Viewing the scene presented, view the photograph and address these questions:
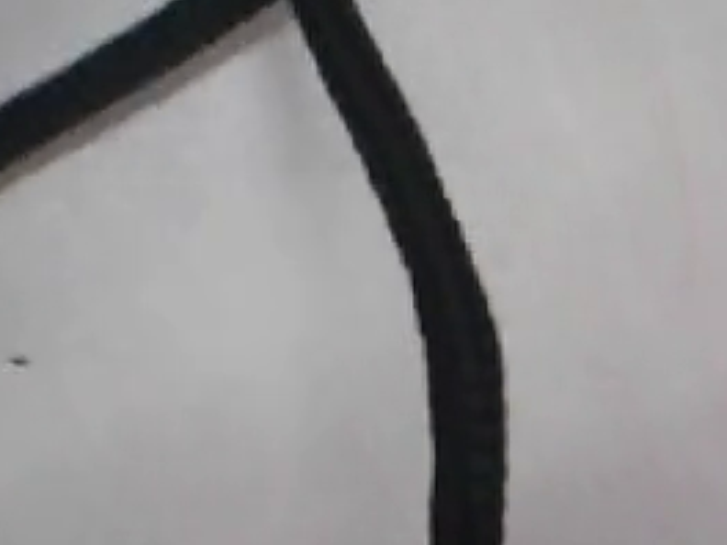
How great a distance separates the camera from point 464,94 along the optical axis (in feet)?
0.55

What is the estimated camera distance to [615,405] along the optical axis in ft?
0.55

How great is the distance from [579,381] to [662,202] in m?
0.03

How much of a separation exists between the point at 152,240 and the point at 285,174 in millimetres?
18

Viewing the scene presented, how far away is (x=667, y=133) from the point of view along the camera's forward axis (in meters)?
0.17

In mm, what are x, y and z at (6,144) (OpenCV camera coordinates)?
(-41, -15, 160)

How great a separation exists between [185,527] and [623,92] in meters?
0.08

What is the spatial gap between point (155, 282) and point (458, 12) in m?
0.05

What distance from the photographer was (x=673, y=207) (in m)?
0.17

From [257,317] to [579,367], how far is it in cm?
4.1

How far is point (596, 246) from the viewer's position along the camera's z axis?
17.0cm

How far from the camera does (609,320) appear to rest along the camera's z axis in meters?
0.17

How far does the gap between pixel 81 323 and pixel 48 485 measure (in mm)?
19

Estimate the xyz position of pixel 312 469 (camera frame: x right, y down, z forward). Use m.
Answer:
(-0.006, 0.024, 0.162)

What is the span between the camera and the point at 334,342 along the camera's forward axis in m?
0.16

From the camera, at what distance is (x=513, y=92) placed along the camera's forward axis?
0.557 feet

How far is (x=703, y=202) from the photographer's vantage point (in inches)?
6.78

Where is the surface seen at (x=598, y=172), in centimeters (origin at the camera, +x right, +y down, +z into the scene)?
(3.0, -1.3, 17.1)
